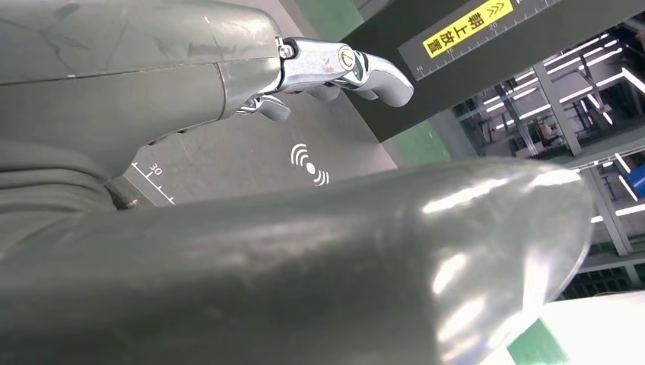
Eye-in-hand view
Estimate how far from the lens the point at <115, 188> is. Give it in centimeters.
around 20.4 cm
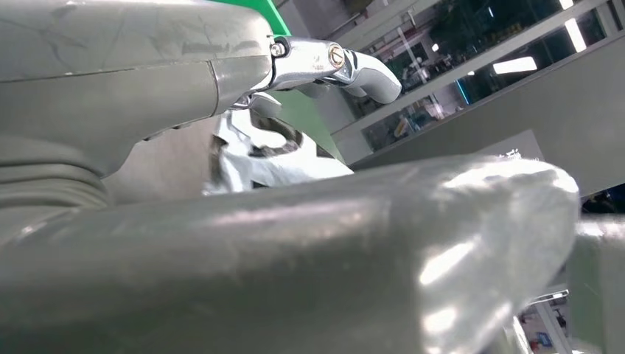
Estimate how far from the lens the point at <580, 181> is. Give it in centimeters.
around 36.1 cm
